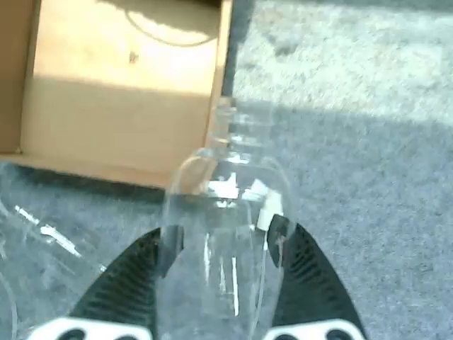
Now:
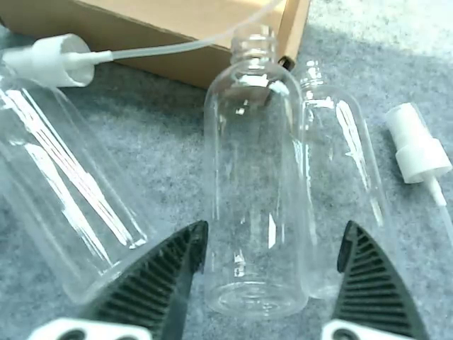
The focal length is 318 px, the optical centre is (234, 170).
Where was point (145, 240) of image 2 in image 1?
hidden
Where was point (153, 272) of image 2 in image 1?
on the gripper
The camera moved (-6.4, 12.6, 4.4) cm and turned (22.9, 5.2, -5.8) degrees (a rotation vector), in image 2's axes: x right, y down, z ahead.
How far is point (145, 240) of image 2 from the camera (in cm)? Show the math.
In image 1: hidden, so can't triangulate
Depth ≈ 14.1 cm
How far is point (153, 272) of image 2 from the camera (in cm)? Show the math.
In image 1: it moves with the camera, so can't triangulate
Depth ≈ 9.3 cm
